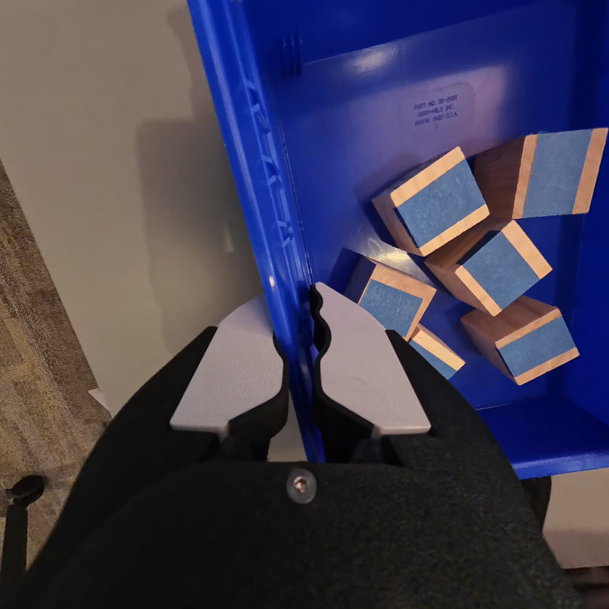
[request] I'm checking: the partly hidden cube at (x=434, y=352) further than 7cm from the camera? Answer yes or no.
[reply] Yes.
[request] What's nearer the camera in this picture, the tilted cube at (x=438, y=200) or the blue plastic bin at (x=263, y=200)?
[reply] The blue plastic bin.
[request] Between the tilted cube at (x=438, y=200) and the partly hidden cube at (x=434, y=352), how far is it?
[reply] 9.0cm.
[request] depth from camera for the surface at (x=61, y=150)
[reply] 16.1cm.
